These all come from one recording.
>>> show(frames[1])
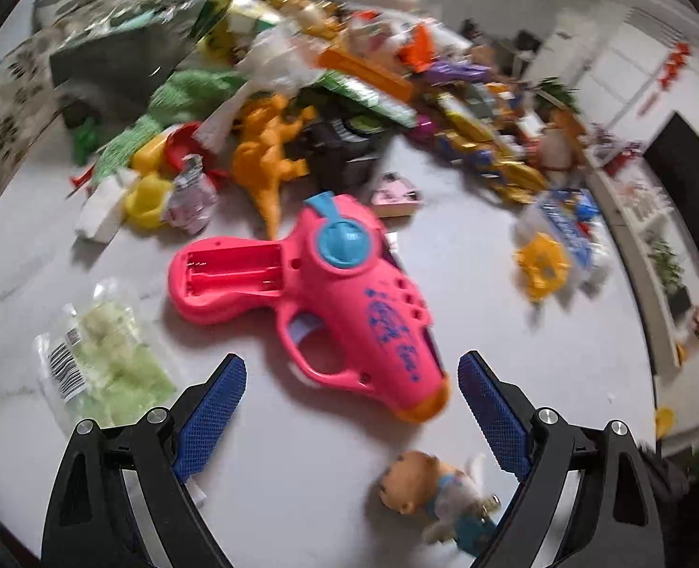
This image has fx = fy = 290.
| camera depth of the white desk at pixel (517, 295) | 20.2 cm |
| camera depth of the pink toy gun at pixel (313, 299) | 12.7 cm |
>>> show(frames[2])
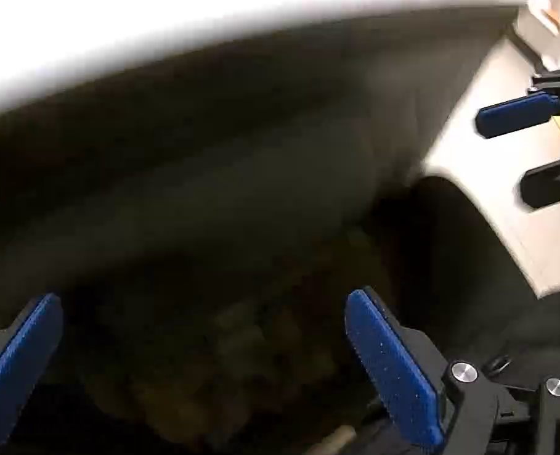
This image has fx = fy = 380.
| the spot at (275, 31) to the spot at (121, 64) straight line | 5.6 cm |
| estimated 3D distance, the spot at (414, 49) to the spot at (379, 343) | 18.0 cm |
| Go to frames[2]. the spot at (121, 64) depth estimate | 9.2 cm |
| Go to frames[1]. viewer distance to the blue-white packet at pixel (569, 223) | 22.2 cm |
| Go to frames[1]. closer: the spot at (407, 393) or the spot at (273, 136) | The spot at (407, 393) |
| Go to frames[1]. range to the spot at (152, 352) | 11.9 cm |
